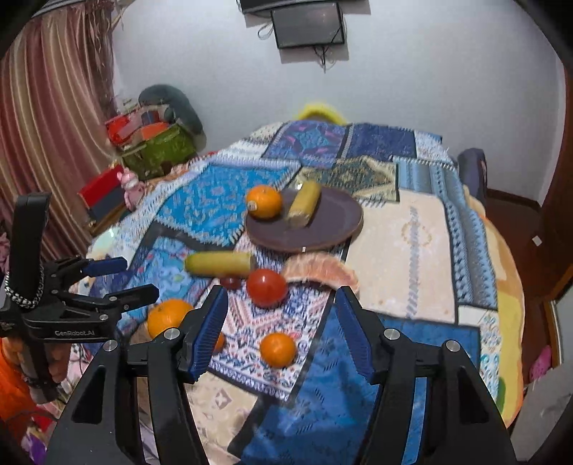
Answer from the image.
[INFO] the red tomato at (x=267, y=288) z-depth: 24.4cm
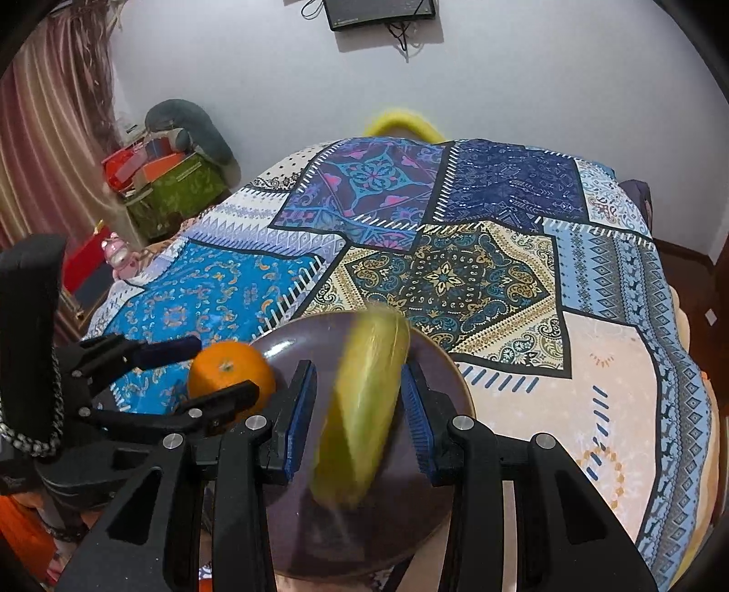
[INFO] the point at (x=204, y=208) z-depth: 127.3cm
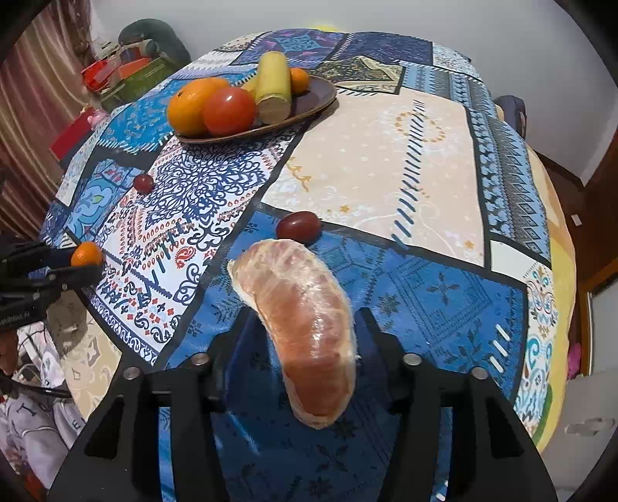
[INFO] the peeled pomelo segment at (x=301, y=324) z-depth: 10.2cm
